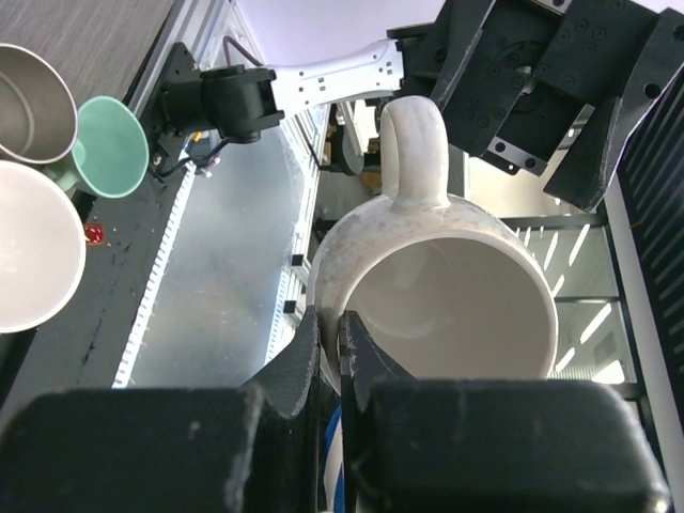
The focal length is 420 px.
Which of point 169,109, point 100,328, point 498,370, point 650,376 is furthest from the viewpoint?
point 650,376

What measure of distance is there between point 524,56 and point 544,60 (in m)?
0.013

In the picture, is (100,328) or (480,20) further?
(100,328)

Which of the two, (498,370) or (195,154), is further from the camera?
(195,154)

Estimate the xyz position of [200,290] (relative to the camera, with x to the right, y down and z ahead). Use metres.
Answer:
(-0.207, 0.046, 0.609)

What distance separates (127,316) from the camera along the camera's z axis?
46.9cm

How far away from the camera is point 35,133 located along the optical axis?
324mm

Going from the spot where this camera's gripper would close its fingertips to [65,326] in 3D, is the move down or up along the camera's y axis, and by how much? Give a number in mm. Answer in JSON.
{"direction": "down", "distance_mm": 46}

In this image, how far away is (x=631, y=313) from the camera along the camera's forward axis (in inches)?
149.23

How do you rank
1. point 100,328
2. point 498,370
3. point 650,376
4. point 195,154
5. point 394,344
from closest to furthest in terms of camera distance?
1. point 498,370
2. point 394,344
3. point 100,328
4. point 195,154
5. point 650,376

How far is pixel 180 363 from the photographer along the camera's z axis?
0.558 m

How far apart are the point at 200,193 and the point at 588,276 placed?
4.461 m

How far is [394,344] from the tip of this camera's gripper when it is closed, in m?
0.051

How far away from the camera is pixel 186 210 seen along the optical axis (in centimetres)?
58.5

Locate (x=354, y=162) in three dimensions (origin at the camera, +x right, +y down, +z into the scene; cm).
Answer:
(5.2, -44.0, 193.1)

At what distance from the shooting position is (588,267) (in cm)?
418.7

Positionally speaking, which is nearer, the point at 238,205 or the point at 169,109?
the point at 169,109

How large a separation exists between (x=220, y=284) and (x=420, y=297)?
52.9 cm

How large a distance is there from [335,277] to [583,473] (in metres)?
0.109

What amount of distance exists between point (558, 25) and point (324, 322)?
21.4cm

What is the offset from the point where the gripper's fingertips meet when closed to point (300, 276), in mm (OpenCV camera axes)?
(-96, 23, 842)

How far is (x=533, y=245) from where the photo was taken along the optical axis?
4.388m

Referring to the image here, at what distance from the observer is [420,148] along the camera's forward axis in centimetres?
12.6

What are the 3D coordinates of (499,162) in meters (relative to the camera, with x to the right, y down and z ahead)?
(0.096, -0.059, 0.256)

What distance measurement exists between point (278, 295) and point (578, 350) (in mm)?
4209

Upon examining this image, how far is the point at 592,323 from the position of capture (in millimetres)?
4111

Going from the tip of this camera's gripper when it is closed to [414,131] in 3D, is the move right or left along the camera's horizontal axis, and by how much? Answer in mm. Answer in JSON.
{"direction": "right", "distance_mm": 25}
